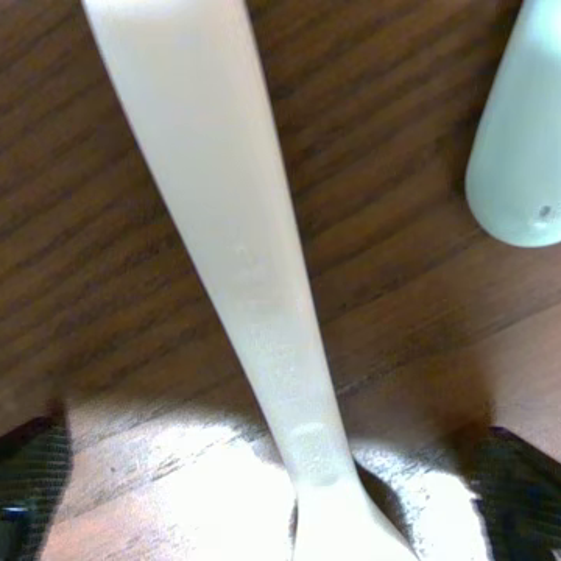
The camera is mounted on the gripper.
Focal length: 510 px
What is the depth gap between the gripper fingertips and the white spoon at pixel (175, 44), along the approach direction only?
0.7 centimeters
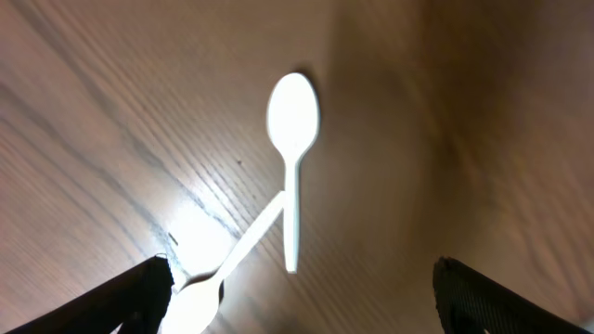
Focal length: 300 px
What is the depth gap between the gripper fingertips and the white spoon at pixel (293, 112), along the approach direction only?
16.1 centimeters
